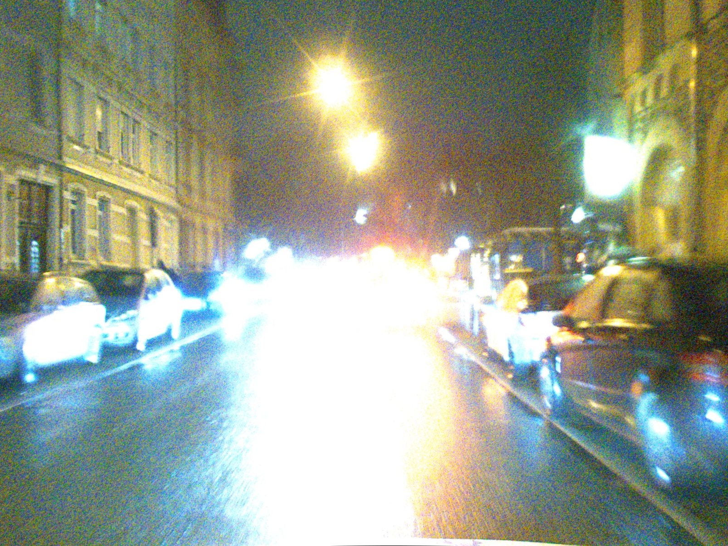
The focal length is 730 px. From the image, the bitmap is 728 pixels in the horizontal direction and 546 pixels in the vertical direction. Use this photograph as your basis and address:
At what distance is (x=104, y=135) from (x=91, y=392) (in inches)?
731

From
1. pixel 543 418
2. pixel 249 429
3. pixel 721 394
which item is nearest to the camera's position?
pixel 721 394

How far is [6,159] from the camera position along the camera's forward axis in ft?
60.9

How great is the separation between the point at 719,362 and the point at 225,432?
4428mm

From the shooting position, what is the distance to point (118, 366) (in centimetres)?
1243

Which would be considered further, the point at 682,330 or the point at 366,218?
the point at 366,218

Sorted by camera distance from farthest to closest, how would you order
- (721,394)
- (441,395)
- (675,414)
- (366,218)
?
1. (366,218)
2. (441,395)
3. (675,414)
4. (721,394)

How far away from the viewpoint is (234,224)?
49148mm

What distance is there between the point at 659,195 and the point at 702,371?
11.9 m

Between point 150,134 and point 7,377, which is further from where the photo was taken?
point 150,134

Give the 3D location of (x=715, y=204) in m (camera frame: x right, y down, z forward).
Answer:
(6.03, -1.12, 12.42)

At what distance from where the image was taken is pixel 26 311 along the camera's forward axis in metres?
10.4

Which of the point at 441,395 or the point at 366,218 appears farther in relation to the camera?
the point at 366,218

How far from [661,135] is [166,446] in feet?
39.1

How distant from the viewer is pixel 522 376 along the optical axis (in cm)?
976

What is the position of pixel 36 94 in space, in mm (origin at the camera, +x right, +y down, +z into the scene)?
(-9241, -4809, 21030)

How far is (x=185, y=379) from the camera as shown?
1067 cm

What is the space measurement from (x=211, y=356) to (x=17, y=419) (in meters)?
5.61

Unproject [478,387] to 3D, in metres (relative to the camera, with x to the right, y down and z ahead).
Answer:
(1.53, 1.46, 9.73)

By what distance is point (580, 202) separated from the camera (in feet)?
53.6

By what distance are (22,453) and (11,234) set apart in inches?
547

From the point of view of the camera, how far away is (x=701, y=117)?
12780mm

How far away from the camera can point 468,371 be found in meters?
11.4
